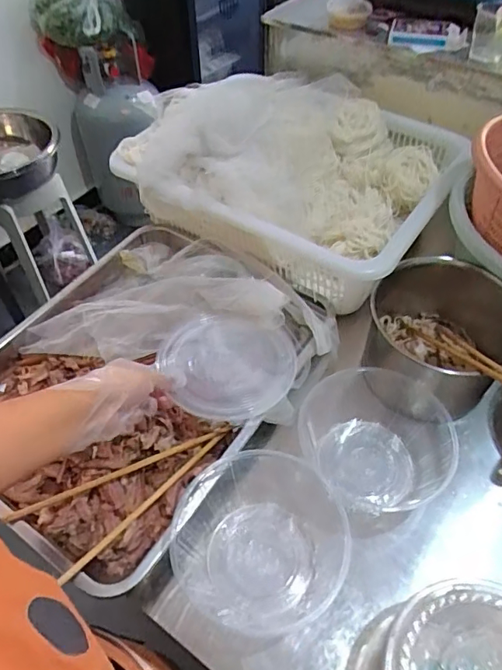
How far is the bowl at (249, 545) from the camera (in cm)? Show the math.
Edges: (261, 450), (261, 638)
Actual size ≈ 18.6 cm
Size in the image = 638 - 450 = 188 px
Focal length ≈ 500 px
Distance = focal length * actual size / size in the image = 500 * 18.6 / 188 = 49.5 cm
